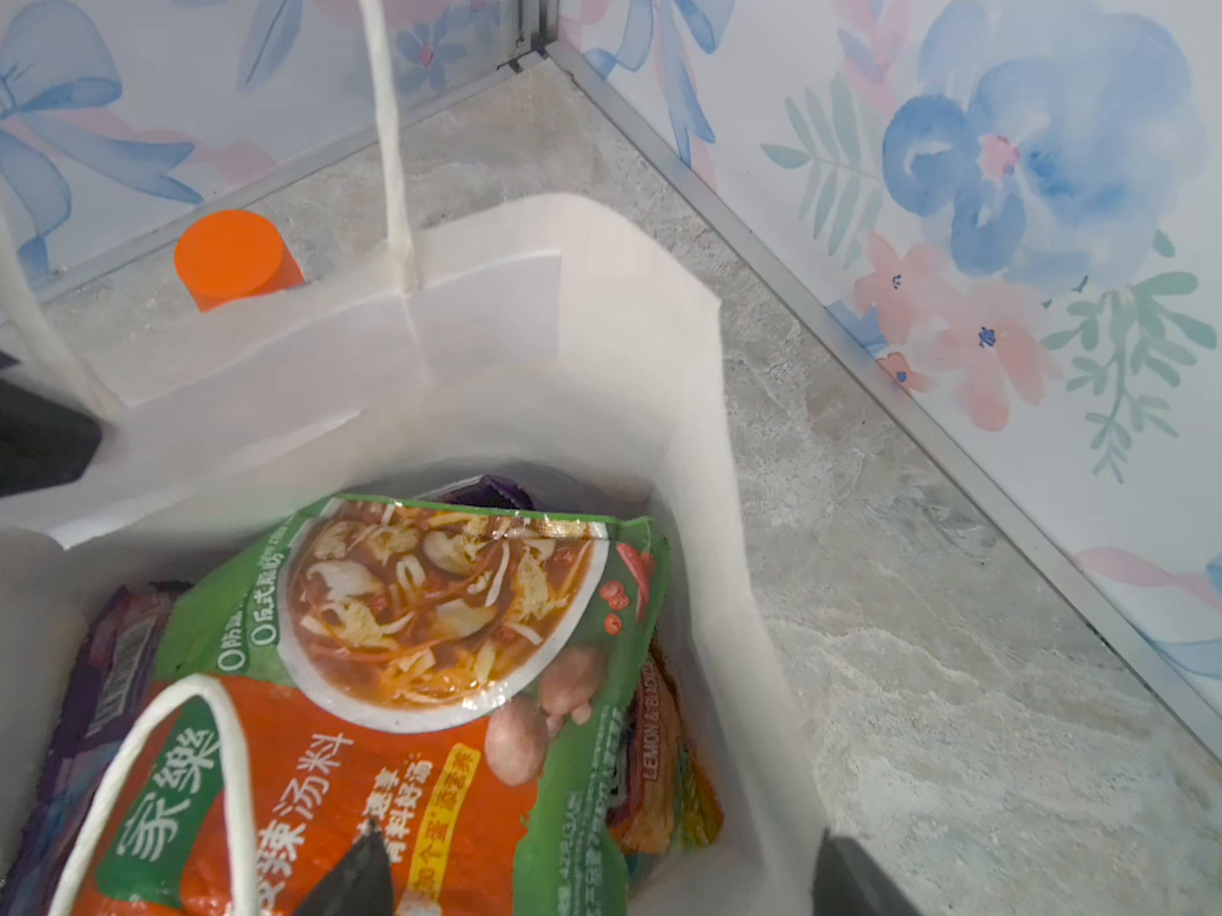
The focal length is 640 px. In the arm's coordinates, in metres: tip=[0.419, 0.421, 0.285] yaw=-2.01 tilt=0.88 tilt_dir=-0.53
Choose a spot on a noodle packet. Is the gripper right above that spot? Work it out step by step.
Noodle packet: pixel (423, 644)
Where the gripper would land: (572, 851)
Error right in the image: about -0.040 m
Error up in the image: about 0.046 m
Image right, in the arm's axes = (cos(yaw), sin(yaw)) = (cos(-2.01), sin(-2.01)) = (-0.425, -0.905)
Image up, in the arm's axes = (-sin(yaw), cos(yaw)) = (0.905, -0.425)
Move = error right * image right + error up * image up = -0.040 * (-0.425, -0.905) + 0.046 * (0.905, -0.425) = (0.059, 0.017) m
New position = tip + move = (0.419, 0.421) + (0.059, 0.017) = (0.478, 0.438) m
Length of the move = sqrt(0.059^2 + 0.017^2) = 0.061 m
Lined up (within 0.02 m)? 0.061 >= 0.02, so no
